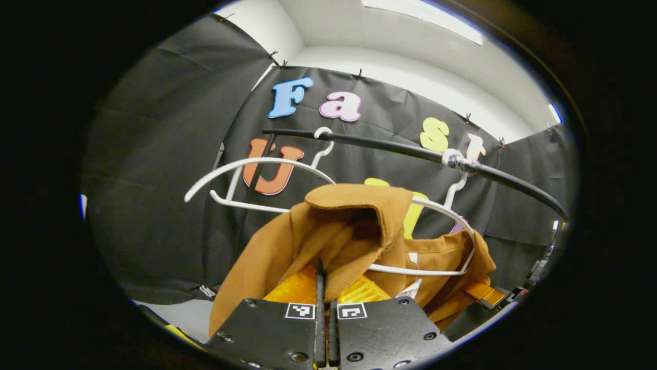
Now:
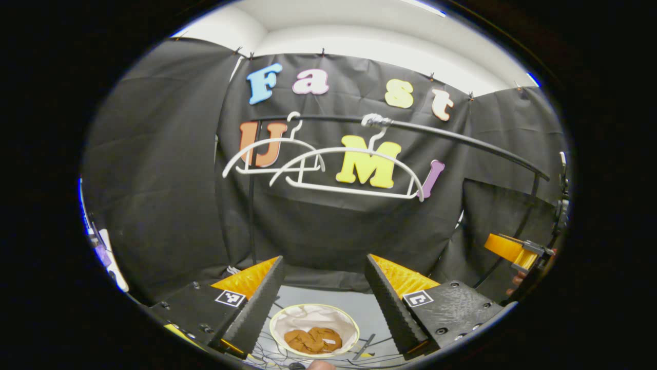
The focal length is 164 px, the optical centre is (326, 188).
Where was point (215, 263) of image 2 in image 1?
[188, 278]
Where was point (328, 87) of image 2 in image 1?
[359, 115]
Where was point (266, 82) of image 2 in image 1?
[292, 97]
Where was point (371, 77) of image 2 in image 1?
[408, 112]
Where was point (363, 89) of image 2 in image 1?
[397, 124]
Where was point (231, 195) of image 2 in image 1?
[222, 216]
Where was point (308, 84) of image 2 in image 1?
[337, 108]
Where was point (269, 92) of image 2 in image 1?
[292, 108]
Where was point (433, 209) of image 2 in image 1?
hidden
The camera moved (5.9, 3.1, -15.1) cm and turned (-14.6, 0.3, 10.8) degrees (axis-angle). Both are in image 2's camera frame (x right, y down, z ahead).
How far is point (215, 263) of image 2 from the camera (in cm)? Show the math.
In image 1: (188, 278)
Lens distortion: too large to triangulate
Estimated depth: about 91.8 cm
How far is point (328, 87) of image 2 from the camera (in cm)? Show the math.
In image 1: (359, 115)
Lens distortion: too large to triangulate
Estimated depth: about 76.8 cm
